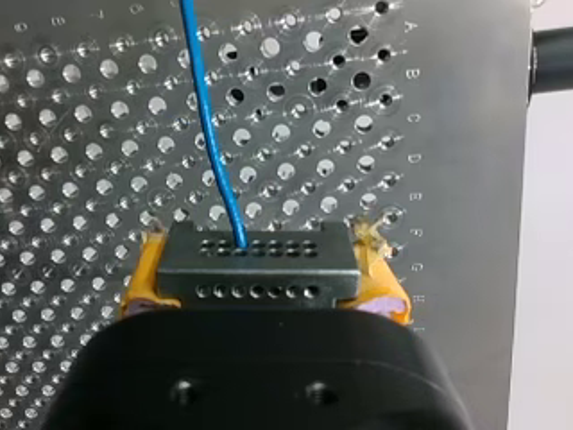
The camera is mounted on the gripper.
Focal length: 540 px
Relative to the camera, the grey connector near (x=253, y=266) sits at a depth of 11.0 centimetres.
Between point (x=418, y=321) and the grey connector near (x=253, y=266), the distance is 24.2 centimetres.
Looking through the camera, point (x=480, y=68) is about 26.6 centimetres away.
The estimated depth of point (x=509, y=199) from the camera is 29.2 centimetres.
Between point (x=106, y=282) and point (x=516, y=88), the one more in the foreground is point (x=516, y=88).
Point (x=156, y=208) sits 29.4 centimetres from the camera.
